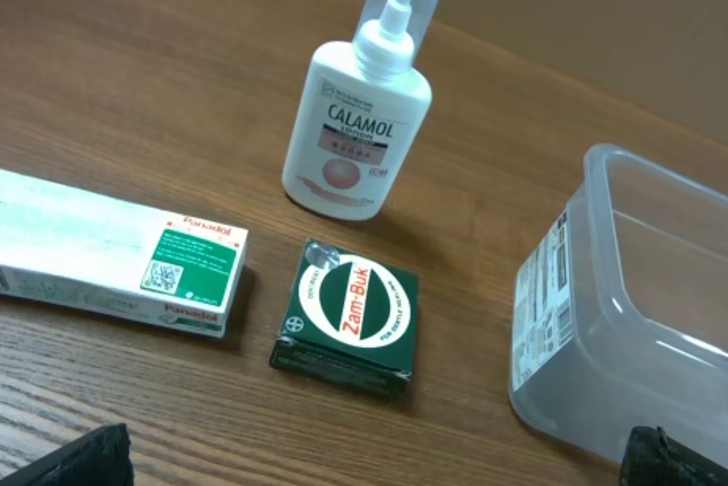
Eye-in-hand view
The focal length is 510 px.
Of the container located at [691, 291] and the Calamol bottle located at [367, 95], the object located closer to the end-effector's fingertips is the Calamol bottle.
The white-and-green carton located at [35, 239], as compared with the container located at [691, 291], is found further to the left in the image.
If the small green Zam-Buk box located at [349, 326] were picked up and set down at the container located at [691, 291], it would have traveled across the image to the right.
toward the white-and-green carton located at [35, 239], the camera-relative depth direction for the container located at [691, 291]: closer
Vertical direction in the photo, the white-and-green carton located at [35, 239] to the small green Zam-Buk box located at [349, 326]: down.
